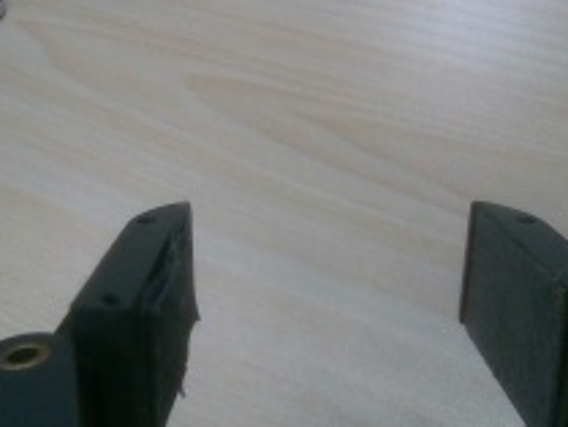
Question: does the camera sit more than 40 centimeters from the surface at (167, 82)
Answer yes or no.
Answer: No.

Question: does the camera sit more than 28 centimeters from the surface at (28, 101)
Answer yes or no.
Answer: No.

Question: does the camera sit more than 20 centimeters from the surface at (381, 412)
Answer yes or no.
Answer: No.

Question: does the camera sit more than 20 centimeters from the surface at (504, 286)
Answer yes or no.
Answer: No.

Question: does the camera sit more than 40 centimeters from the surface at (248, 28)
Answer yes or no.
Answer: No.

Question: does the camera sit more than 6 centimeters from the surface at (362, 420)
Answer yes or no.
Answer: Yes.

